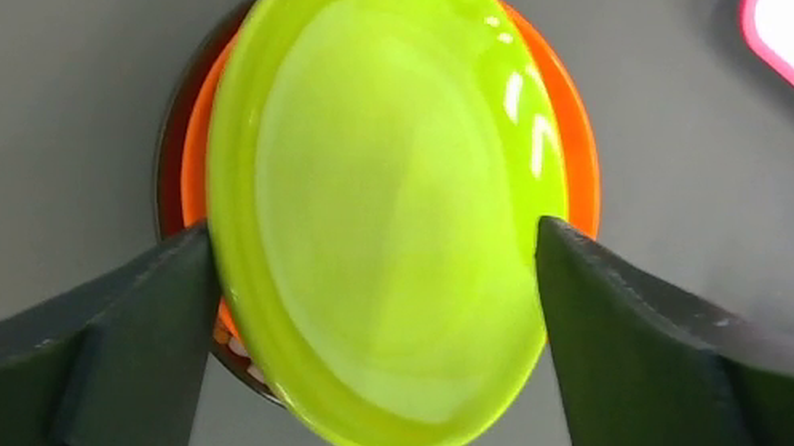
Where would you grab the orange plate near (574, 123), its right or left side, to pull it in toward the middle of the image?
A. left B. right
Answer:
A.
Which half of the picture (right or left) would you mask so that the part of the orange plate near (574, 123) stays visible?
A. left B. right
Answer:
A.
